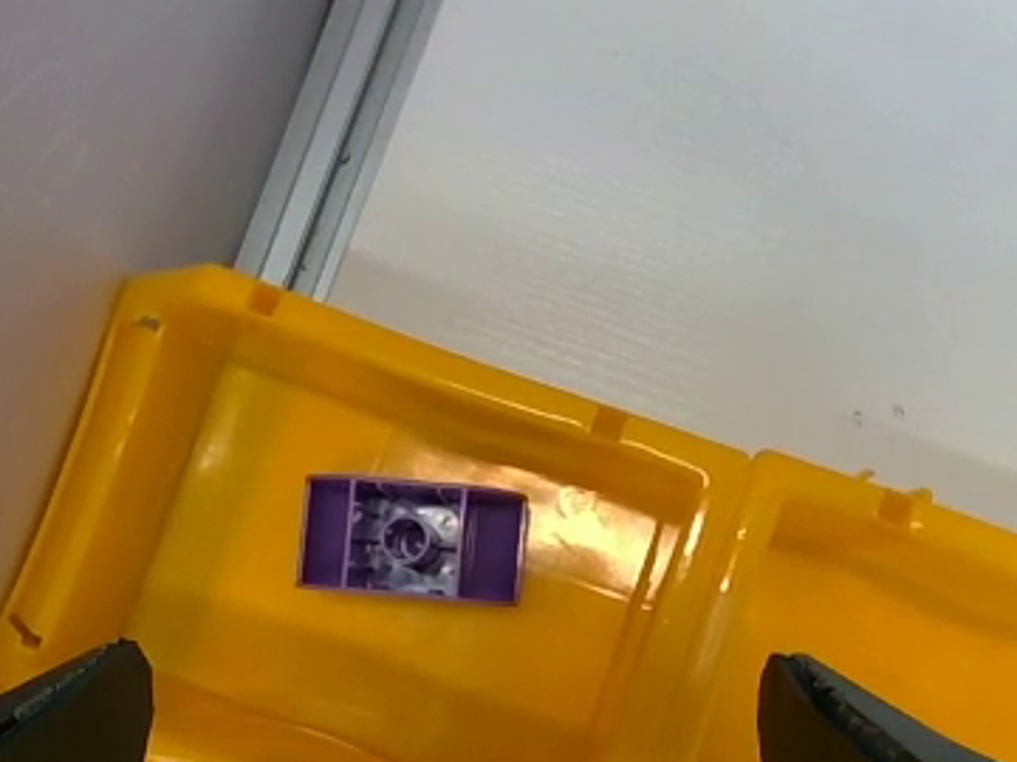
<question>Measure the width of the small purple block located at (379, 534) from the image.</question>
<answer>3.0 centimeters</answer>
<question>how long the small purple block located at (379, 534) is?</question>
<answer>6.0 centimeters</answer>
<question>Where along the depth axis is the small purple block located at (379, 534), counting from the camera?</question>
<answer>29.8 centimeters</answer>
